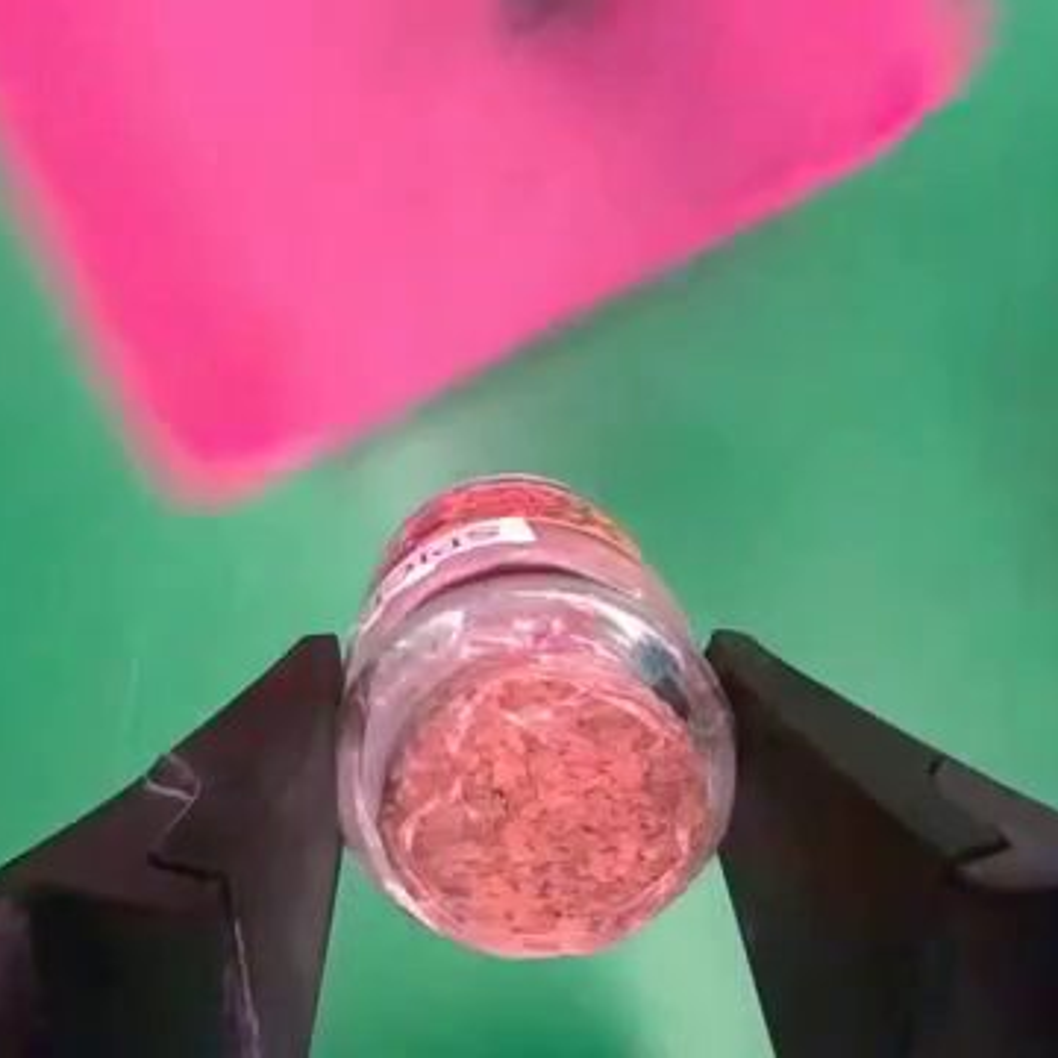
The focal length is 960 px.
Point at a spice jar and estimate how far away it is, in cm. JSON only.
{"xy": [533, 762], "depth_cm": 8.6}
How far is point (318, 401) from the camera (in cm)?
27.4
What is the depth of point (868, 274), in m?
0.249
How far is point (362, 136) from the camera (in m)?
0.264
